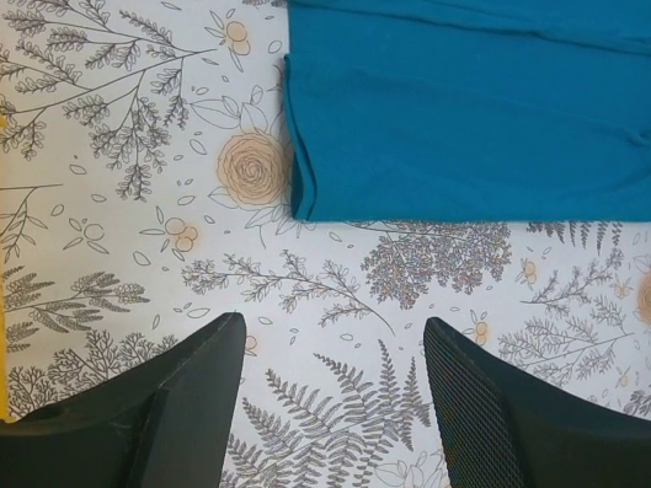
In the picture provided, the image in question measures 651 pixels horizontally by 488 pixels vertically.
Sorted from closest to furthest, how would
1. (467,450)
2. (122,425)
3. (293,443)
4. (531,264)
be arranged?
(122,425) < (467,450) < (293,443) < (531,264)

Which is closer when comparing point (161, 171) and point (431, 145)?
point (161, 171)

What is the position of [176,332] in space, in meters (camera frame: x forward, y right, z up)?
(0.242, -0.075, -0.045)

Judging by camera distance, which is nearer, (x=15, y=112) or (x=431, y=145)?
(x=15, y=112)

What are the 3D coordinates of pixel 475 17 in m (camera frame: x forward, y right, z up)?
(0.318, 0.098, 0.147)

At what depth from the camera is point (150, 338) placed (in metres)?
0.237

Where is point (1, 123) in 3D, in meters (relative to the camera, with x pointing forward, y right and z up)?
(0.212, -0.140, 0.052)

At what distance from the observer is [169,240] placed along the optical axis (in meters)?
0.241

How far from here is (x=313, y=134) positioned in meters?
0.261

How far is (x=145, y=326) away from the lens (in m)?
0.236

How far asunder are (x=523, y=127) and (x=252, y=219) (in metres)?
0.206

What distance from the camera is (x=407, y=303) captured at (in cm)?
30.0

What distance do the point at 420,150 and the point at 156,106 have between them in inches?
6.01

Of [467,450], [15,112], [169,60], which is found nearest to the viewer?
[467,450]

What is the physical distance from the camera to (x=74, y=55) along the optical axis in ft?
0.738

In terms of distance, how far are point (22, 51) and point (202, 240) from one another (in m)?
0.113

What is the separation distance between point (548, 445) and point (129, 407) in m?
0.062

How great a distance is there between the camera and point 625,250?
39.3cm

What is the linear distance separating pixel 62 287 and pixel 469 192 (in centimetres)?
23.8

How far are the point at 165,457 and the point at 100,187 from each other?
0.580 feet

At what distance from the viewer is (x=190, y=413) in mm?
97

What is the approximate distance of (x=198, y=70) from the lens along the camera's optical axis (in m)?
0.249

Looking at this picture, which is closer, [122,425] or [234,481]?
[122,425]
